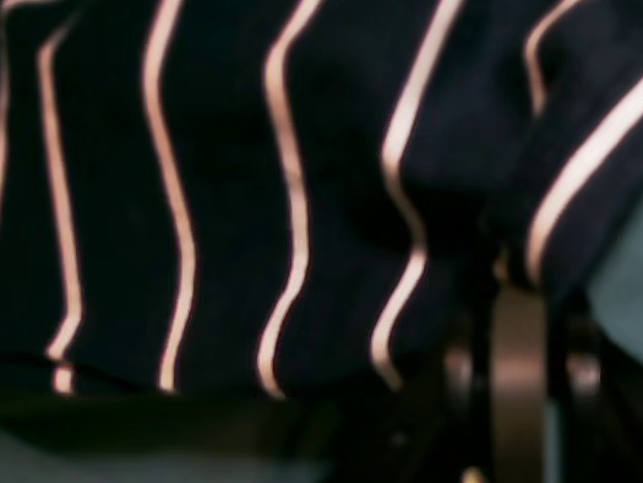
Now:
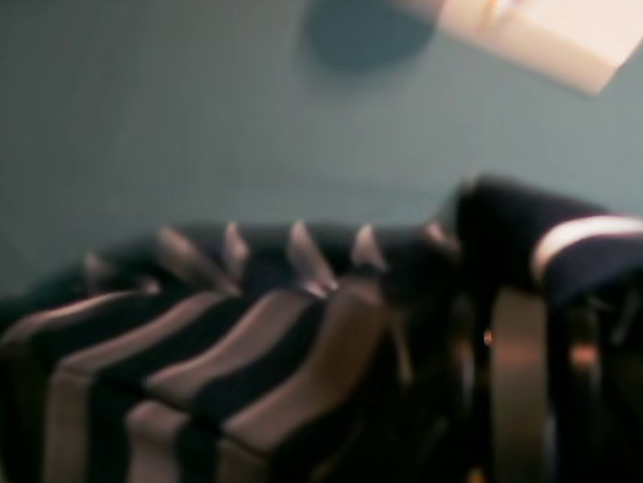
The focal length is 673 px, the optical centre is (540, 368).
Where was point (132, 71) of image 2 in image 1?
out of view
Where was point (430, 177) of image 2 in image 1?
out of view
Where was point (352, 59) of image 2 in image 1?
out of view
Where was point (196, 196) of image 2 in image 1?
out of view
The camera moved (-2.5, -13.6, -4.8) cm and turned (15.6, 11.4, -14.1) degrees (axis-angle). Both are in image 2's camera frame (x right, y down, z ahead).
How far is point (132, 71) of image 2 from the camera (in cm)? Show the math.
Same point in image 1: out of view, so can't triangulate
Estimated depth ≈ 31.4 cm
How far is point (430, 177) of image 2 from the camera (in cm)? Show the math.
Same point in image 1: out of view, so can't triangulate
Estimated depth ≈ 29.7 cm
